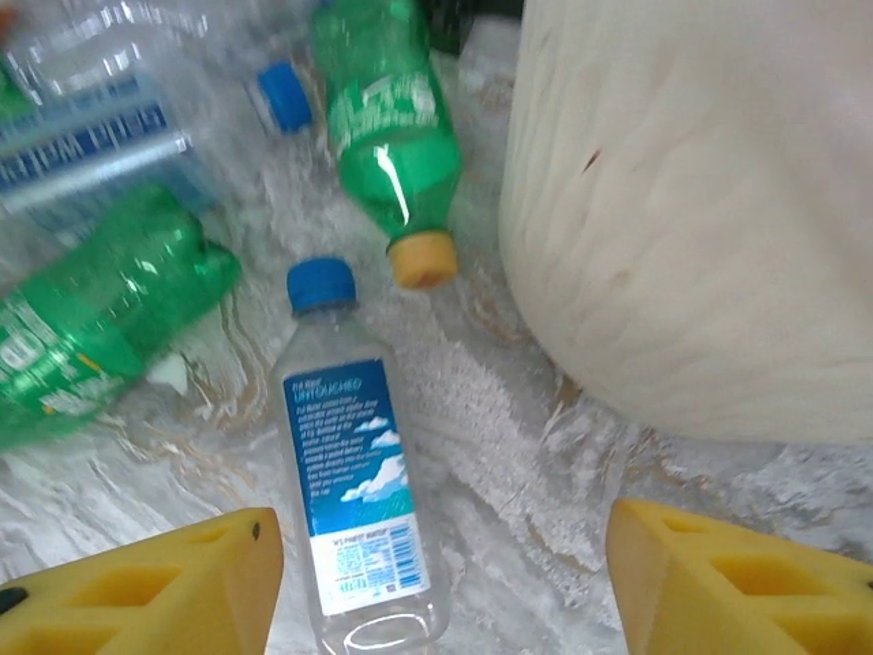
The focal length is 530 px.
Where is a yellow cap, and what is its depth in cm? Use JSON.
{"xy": [423, 258], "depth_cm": 23.7}
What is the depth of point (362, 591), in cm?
19.3
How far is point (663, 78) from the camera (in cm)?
9.7
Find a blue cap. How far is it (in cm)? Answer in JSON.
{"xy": [322, 280], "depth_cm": 23.5}
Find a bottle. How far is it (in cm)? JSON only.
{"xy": [377, 587], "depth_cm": 19.4}
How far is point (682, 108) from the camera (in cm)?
9.6
